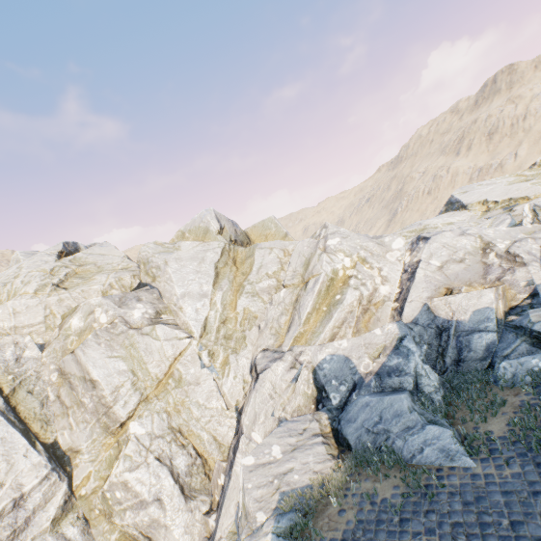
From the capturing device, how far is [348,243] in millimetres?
16911

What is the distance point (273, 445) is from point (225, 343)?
8.57 metres

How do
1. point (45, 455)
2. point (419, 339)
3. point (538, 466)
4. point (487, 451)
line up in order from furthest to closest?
point (45, 455)
point (419, 339)
point (487, 451)
point (538, 466)

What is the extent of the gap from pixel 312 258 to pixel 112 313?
42.2ft

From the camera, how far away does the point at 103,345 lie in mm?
17943

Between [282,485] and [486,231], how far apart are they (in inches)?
549

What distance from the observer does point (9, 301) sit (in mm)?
19428

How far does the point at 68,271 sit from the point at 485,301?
25922 millimetres

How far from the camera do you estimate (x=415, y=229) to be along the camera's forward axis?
935 inches

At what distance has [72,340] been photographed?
19.0 m

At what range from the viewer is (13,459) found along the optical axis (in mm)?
15621

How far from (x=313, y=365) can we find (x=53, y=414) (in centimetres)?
1578

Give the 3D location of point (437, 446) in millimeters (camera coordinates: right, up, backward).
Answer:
(4303, -4542, -7870)

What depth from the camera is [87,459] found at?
53.7 feet

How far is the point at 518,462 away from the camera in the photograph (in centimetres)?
673

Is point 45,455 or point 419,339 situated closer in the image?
point 419,339

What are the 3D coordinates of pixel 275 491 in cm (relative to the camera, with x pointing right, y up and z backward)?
(13, -609, -832)

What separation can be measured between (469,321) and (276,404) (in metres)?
8.58

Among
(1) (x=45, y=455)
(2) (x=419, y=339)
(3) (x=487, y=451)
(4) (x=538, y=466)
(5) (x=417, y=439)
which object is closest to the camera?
(4) (x=538, y=466)

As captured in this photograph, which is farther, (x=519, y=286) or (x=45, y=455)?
(x=45, y=455)

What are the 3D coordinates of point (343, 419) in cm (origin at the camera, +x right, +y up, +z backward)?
(248, -505, -1033)

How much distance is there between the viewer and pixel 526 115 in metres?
69.7

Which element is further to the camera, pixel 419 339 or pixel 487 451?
pixel 419 339
